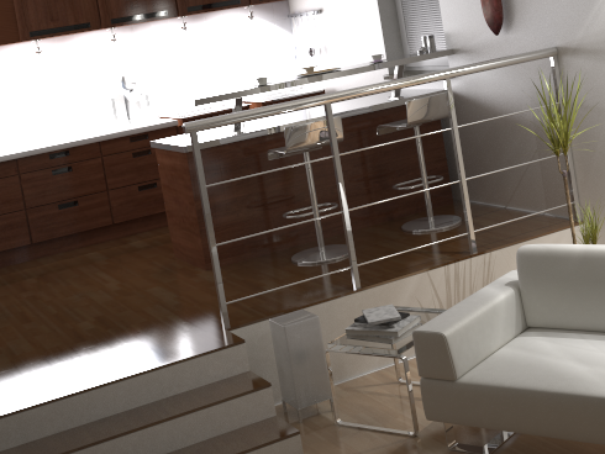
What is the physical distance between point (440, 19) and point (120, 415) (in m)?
3.80

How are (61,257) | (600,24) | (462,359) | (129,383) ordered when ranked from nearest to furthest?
(462,359)
(129,383)
(600,24)
(61,257)

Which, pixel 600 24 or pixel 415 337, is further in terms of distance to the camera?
pixel 600 24

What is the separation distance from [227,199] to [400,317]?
6.72 feet

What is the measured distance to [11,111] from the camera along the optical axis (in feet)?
27.8

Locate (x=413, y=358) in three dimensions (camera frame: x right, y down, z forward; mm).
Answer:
(599, 697, 6012)

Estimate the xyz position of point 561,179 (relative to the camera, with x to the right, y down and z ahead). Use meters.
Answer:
(1.56, -0.29, 6.52)

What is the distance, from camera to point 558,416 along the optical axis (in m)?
4.25

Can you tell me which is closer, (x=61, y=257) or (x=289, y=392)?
(x=289, y=392)

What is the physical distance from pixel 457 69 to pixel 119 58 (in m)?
3.71

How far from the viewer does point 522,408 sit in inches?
171

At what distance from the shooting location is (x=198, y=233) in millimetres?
6805

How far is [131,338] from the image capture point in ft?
18.5

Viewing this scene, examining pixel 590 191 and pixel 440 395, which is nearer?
pixel 440 395

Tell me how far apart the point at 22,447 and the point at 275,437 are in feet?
3.57

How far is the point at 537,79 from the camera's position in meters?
6.47

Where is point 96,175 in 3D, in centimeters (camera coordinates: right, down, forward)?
(-154, -39, 817)

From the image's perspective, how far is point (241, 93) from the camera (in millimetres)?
6591

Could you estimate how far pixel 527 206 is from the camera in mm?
6903

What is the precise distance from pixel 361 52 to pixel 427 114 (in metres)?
1.85

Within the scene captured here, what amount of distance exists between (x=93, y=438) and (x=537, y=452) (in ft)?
6.16

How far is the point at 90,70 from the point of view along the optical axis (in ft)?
28.5

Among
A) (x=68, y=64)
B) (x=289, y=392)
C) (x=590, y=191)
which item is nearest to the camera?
(x=289, y=392)
